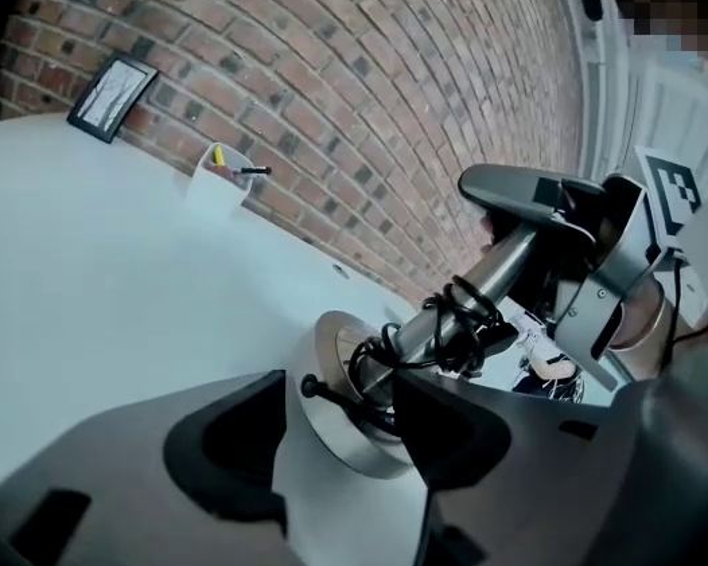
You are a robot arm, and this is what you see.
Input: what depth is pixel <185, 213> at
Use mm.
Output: 230 mm.
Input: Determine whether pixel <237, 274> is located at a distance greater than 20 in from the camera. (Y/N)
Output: N.
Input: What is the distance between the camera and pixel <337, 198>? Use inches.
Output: 19.2 in.
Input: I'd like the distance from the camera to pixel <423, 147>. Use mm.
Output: 485 mm.
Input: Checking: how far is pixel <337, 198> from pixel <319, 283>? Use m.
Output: 0.237 m.
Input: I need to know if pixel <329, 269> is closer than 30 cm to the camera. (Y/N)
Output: N.
